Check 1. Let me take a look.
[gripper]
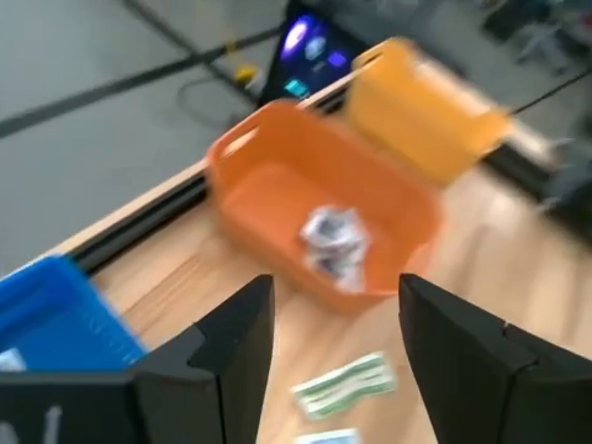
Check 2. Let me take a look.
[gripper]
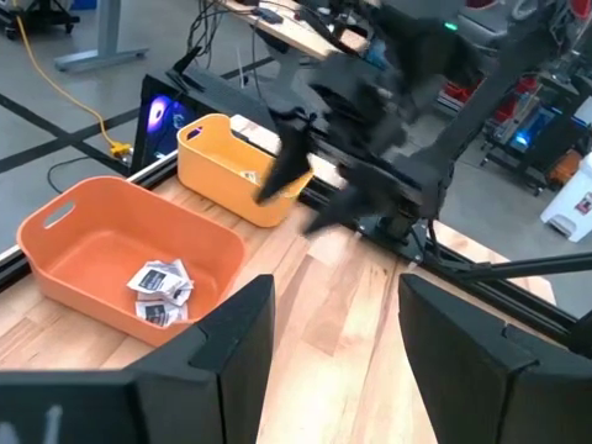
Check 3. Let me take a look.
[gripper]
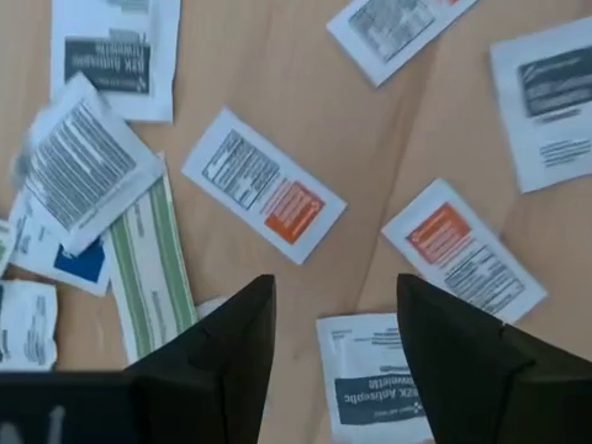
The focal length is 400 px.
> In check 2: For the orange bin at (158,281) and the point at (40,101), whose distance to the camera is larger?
the point at (40,101)
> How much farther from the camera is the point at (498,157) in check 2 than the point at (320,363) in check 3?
3489 mm
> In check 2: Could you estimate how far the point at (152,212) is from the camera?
483 mm
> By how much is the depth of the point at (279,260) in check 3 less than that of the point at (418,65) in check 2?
159 mm
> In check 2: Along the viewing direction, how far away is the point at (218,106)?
1243 mm
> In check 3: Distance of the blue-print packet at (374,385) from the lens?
162 mm
